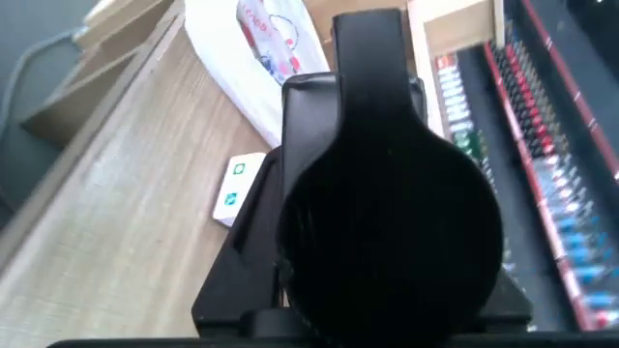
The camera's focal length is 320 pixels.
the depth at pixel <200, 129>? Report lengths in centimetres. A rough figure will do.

37

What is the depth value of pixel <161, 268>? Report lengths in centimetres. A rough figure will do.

30

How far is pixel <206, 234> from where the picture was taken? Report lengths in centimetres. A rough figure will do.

36

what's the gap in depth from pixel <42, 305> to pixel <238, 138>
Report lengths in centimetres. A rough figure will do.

22

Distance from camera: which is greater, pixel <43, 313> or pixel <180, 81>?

pixel <180, 81>

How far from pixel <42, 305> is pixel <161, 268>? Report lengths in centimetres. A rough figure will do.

9

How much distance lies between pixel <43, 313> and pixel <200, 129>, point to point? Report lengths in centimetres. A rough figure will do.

22

